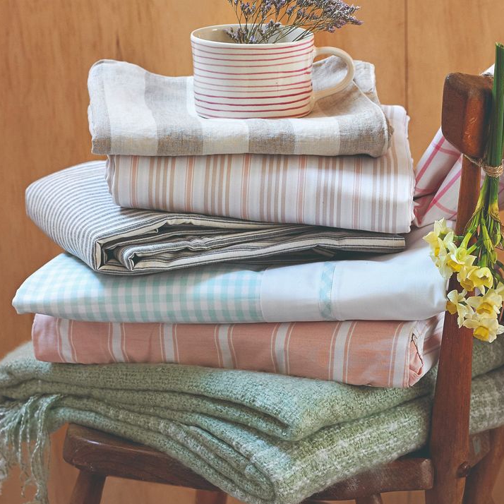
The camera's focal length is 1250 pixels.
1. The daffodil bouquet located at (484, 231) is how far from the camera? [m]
0.846
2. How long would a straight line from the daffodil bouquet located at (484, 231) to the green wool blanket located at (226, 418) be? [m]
0.239
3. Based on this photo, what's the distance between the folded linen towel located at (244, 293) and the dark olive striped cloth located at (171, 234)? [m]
0.071
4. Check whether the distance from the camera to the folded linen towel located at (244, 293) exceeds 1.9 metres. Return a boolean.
false
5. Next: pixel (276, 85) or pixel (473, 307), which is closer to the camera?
pixel (473, 307)
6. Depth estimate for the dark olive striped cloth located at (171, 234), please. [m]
0.948
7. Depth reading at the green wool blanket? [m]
0.920
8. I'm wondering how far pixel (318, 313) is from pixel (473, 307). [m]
0.137
